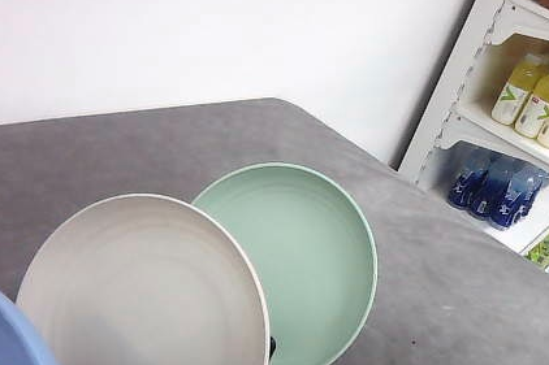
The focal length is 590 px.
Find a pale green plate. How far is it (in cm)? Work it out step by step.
Location: (303, 234)
Endpoints: (261, 165), (337, 356)
Size in the image = √((337 − 261)² + (356 − 165)²) = 206 px
True size ≈ 19.2 cm
Depth = focal length × true size ÷ size in the image = 590 × 19.2 ÷ 206 = 55.0 cm
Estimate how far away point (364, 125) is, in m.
1.546
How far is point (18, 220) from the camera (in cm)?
61.1
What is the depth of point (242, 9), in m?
0.962
